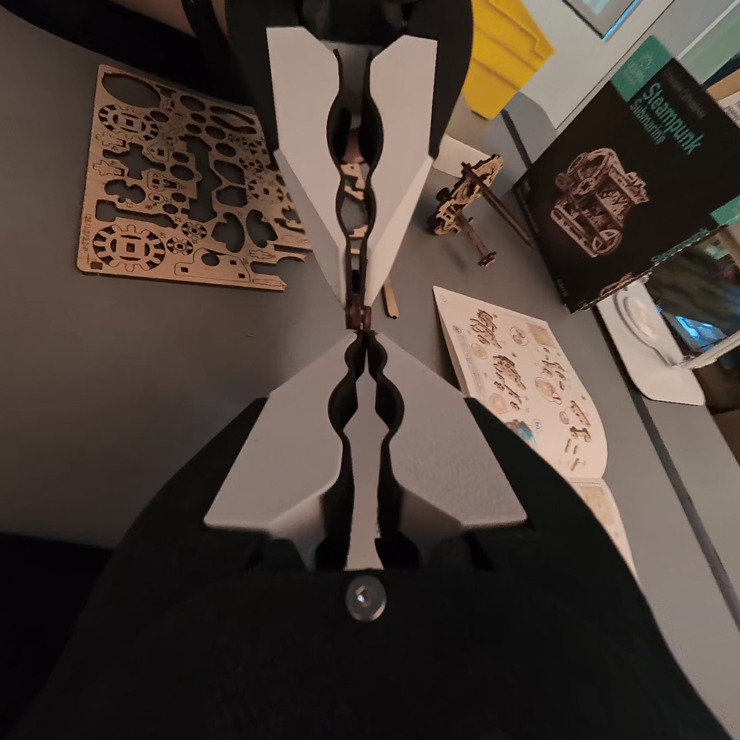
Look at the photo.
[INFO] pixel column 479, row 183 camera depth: 25.4 centimeters
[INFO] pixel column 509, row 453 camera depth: 7.9 centimeters
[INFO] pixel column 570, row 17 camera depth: 221.8 centimeters
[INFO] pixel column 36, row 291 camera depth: 14.9 centimeters
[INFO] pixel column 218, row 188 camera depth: 21.5 centimeters
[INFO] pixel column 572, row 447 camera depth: 25.5 centimeters
